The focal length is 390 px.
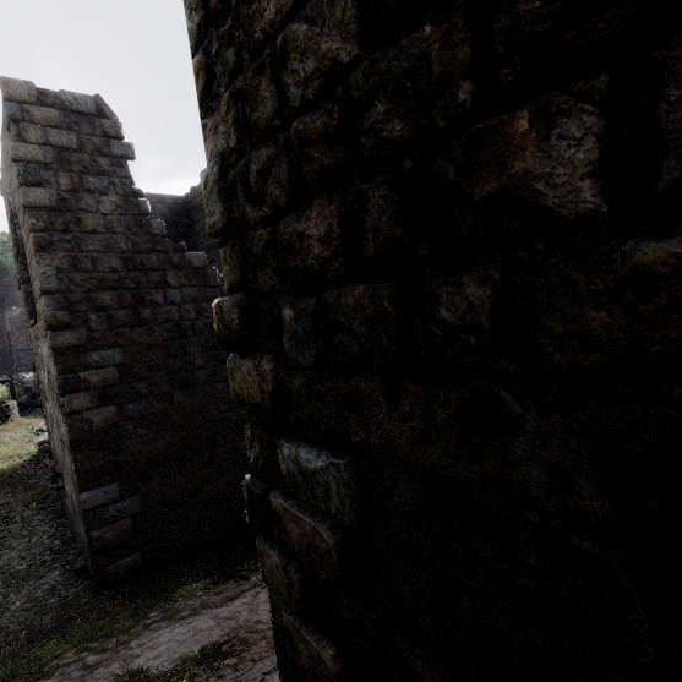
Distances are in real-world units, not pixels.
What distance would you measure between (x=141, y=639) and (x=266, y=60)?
8.49 m

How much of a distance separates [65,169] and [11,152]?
0.87 m

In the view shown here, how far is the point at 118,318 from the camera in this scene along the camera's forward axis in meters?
8.46

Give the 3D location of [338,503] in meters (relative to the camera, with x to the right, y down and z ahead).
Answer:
(-0.02, 0.81, 1.95)

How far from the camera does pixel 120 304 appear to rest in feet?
27.9

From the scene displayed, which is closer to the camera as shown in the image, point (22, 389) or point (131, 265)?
point (131, 265)

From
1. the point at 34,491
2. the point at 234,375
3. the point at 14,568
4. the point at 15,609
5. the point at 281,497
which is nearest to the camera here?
the point at 281,497

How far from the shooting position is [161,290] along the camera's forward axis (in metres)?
9.09

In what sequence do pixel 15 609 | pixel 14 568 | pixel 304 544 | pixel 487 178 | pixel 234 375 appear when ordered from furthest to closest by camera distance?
1. pixel 14 568
2. pixel 15 609
3. pixel 234 375
4. pixel 304 544
5. pixel 487 178

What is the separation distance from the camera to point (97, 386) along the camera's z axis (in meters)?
8.10

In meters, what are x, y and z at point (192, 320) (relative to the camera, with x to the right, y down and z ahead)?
(-3.70, -0.51, 9.59)

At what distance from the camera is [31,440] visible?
1646 cm

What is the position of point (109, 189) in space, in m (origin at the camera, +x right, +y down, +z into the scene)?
(-5.10, -3.33, 8.41)

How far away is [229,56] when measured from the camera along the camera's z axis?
2231 mm

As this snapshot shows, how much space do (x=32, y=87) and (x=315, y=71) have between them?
9.09m

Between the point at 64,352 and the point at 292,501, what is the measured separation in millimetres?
7630

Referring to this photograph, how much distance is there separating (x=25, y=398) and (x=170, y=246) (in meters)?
18.8

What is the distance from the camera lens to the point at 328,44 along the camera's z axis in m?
1.65

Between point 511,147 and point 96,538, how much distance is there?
1008 centimetres

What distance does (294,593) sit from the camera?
244cm

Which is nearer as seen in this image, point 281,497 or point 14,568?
point 281,497

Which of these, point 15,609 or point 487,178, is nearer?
point 487,178

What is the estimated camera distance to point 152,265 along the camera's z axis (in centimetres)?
898
